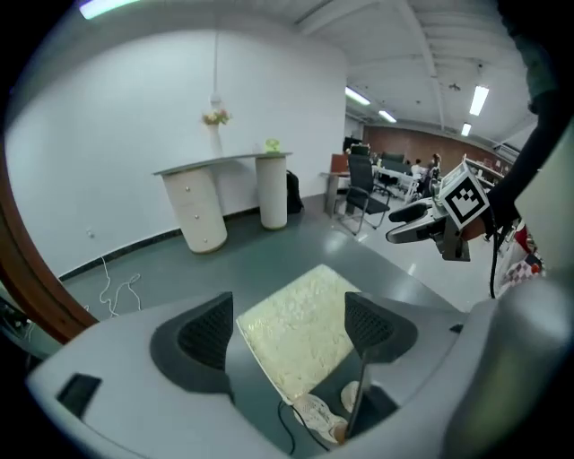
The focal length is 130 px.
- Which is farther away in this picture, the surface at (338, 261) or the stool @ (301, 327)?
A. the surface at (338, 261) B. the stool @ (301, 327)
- A. the surface at (338, 261)
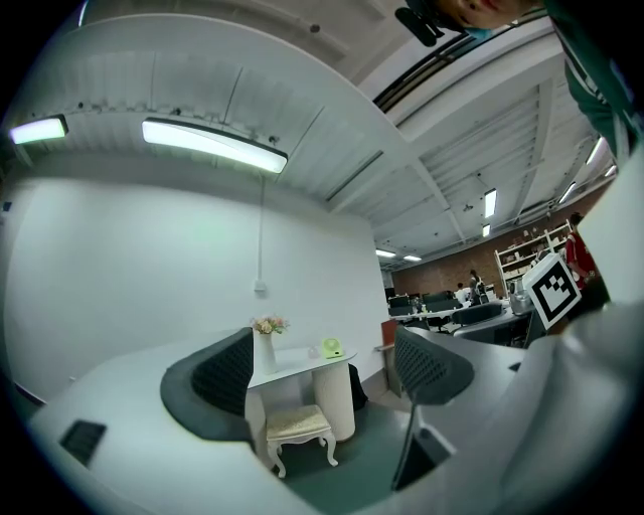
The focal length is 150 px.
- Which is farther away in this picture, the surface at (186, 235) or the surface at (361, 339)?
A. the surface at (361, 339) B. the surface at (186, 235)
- A. the surface at (361, 339)
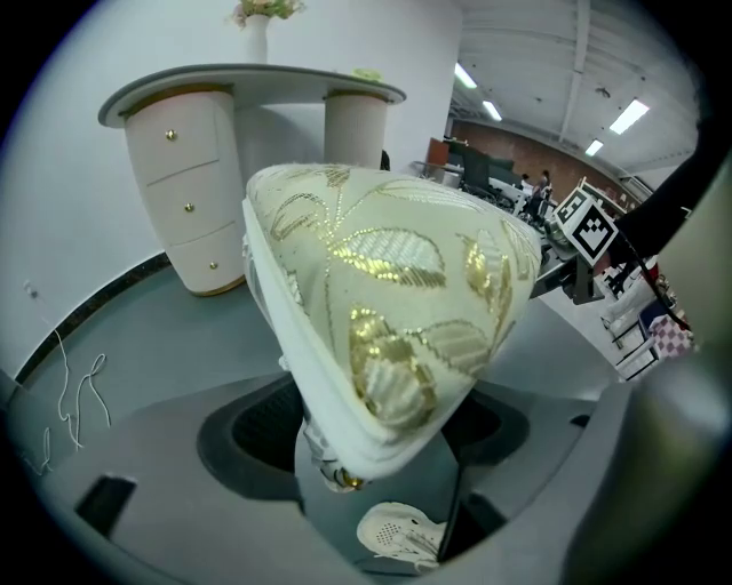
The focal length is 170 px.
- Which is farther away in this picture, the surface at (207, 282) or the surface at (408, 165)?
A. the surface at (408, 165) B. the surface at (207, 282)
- A. the surface at (408, 165)
